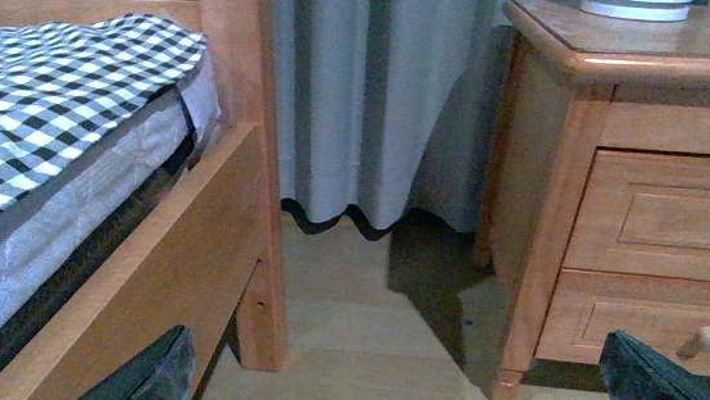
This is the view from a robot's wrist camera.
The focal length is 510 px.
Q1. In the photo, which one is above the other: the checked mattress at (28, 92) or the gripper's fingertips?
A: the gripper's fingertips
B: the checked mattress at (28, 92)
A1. B

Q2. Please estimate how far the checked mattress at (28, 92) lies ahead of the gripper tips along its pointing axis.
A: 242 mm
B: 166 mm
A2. A

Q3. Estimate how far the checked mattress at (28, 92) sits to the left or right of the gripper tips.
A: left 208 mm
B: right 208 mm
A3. A

